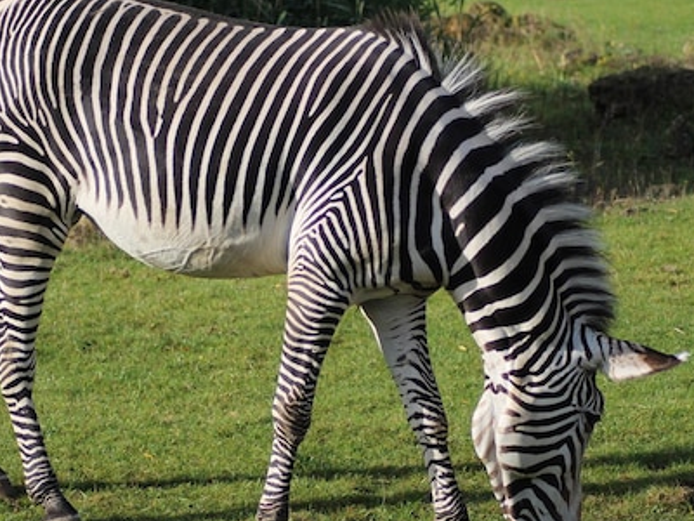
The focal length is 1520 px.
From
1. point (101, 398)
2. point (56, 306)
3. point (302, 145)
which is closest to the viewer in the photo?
point (302, 145)

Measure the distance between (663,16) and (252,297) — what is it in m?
14.1

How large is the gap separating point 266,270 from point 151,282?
4.63 metres

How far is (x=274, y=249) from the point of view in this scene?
23.0 ft

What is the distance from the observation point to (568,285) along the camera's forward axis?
21.7 ft

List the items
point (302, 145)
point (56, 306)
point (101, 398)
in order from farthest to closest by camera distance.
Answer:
point (56, 306) → point (101, 398) → point (302, 145)

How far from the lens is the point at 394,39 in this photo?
23.0ft

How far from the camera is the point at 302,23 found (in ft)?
48.1

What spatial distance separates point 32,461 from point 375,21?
8.88 feet

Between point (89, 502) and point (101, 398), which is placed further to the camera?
point (101, 398)

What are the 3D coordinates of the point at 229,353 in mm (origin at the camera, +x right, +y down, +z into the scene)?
(-781, 619, 10117)

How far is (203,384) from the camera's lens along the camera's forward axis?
9.54m

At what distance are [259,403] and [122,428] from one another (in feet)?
2.96

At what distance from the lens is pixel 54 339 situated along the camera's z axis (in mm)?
10280

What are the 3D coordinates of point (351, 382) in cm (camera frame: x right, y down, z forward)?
(3, 77, 962)

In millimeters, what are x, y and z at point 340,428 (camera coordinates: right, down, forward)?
(-35, 972, 8827)

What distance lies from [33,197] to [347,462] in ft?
7.50

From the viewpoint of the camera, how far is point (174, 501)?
771 cm

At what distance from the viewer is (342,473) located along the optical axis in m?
8.15

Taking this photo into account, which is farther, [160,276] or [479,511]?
[160,276]

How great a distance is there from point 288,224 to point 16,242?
4.54ft

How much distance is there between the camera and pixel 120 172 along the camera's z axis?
7.18m
